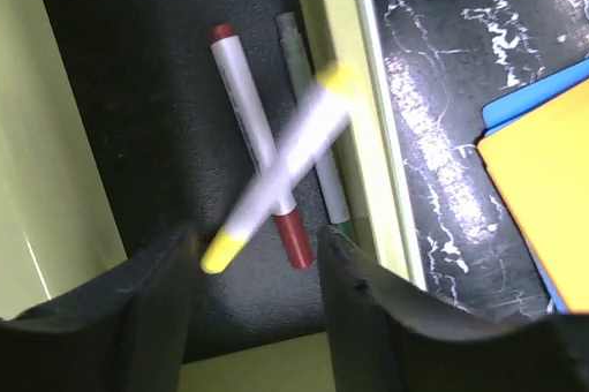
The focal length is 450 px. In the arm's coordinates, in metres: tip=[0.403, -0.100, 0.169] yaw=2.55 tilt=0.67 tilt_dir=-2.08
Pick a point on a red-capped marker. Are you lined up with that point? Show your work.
Red-capped marker: pixel (253, 150)
Spot straight below the gripper: (267, 186)
Gap right in the picture ≈ -0.007 m
Gap up in the picture ≈ 0.016 m
Picture right, in the arm's axes = (cos(yaw), sin(yaw)) = (cos(2.55), sin(2.55)) = (-0.830, 0.558)
Picture up, in the arm's axes = (-sin(yaw), cos(yaw)) = (-0.558, -0.830)
Move = gap right * picture right + gap up * picture up = -0.007 * (-0.830, 0.558) + 0.016 * (-0.558, -0.830) = (-0.003, -0.017) m
Target = tip + move = (0.403, -0.100) + (-0.003, -0.017) = (0.400, -0.117) m
Distance to move = sqrt((-0.003)^2 + (-0.017)^2) = 0.017 m
Lined up (within 0.02 m)? 0.017 < 0.02, so yes
